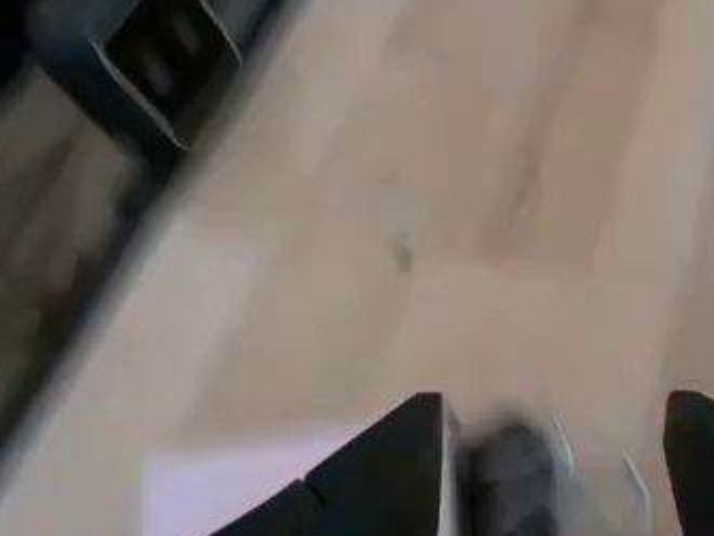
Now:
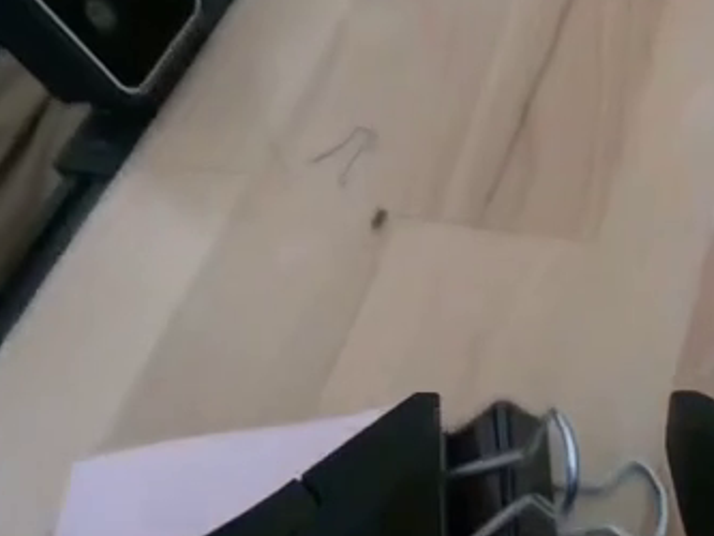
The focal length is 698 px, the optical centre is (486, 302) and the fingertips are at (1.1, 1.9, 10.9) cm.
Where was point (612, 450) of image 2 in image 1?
[604, 452]
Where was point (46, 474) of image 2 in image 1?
[126, 477]
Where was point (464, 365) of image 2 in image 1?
[480, 378]
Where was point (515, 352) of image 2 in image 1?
[522, 368]
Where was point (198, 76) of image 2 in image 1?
[235, 126]
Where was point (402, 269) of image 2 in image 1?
[427, 298]
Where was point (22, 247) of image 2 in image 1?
[87, 279]
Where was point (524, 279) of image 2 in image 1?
[528, 307]
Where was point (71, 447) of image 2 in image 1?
[147, 453]
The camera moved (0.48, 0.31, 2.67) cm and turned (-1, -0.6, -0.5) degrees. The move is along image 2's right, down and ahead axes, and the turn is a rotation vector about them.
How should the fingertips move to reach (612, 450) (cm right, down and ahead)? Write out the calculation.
Match in image 1: (604, 452)
Lens distortion: small, but the shift is too small to rely on once the turn is undone
Estimated depth ≈ 12.6 cm
Right of the camera = (x − centre x) × depth ÷ focal length = (612 − 486) × 12.6 ÷ 698 = 2.3 cm
Down from the camera = (y − centre y) × depth ÷ focal length = (450 − 302) × 12.6 ÷ 698 = 2.7 cm
Offset = (right, down, depth) − fingertips = (2.3, 2.7, 12.6) − (1.1, 1.9, 10.9) = (1.2, 0.8, 1.7) cm
Between the fingers? maybe
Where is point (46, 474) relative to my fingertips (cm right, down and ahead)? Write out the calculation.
Match in image 1: (126, 477)
Lens distortion: small
With the camera's turn undone = (126, 477) rotated by (1, 0.6, 0.5) degrees = (135, 460)
Parallax in x = 135 − 46 = 89 px
Pixels from centre = 135 − 486 = -351 px
Depth = (focal length × move right − pixels from centre × move ahead) ÷ parallax = (698 × 0.48 − (-351) × 2.67) ÷ 89 = (335.04 − (-937.17)) ÷ 89 = 1272.21 ÷ 89 = 14.3 cm
Right of the camera = (x − centre x) × depth ÷ focal length = (46 − 486) × 14.3 ÷ 698 = -9.0 cm
Down from the camera = (y − centre y) × depth ÷ focal length = (474 − 302) × 14.3 ÷ 698 = 3.5 cm
Offset = (right, down, depth) − fingertips = (-9.0, 3.5, 14.3) − (1.1, 1.9, 10.9) = (-10.1, 1.6, 3.4) cm
Between the fingers? no
